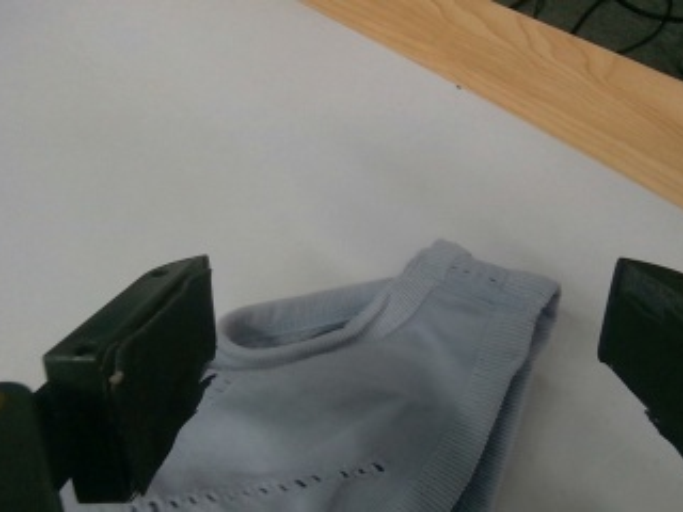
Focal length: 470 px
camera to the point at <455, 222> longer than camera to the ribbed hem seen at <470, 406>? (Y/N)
Y

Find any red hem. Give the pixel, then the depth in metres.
red hem not visible

